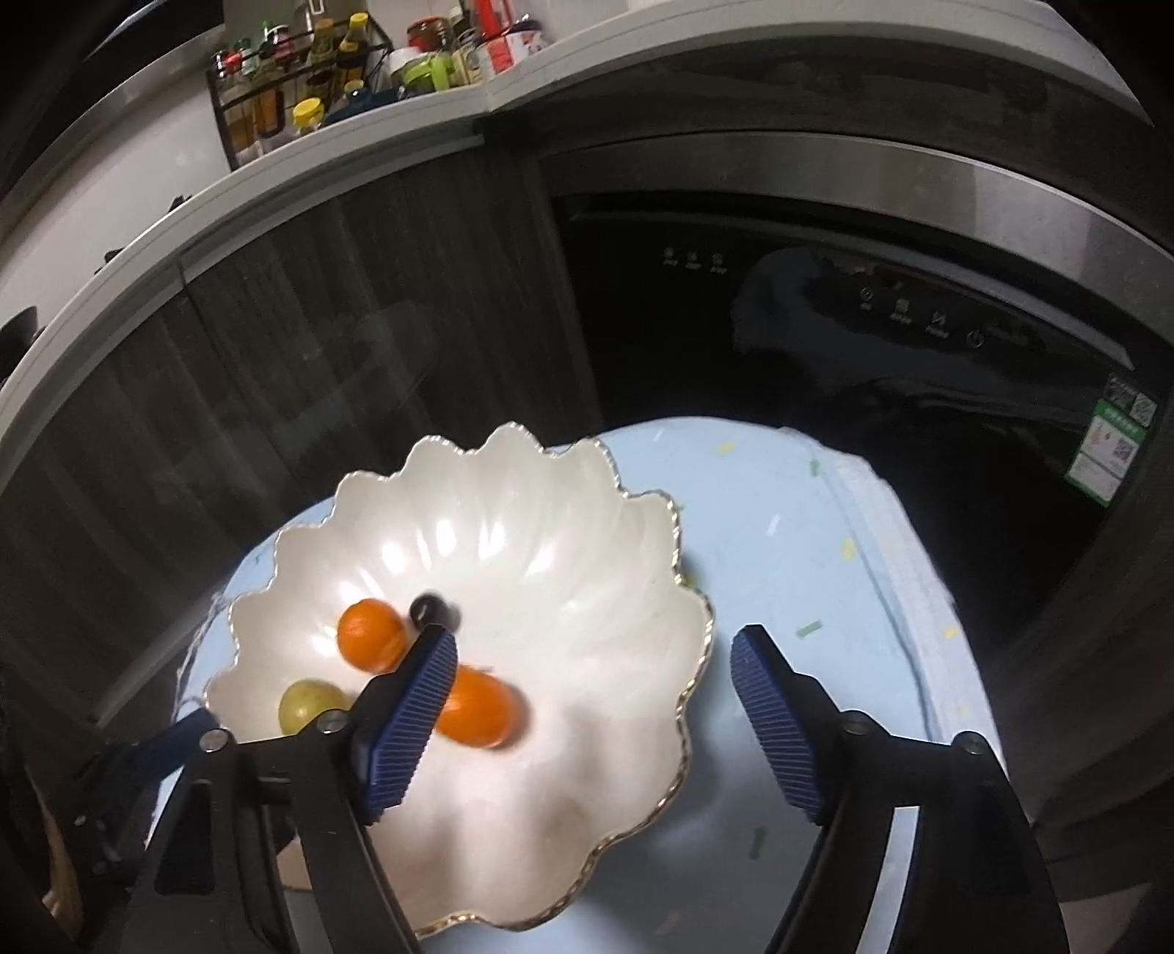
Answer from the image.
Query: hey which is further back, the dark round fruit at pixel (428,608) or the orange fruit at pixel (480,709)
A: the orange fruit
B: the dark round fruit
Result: B
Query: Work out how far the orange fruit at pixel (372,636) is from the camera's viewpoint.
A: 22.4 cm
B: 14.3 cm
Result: A
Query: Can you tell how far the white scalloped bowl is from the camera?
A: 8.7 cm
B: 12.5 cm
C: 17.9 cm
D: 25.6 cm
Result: D
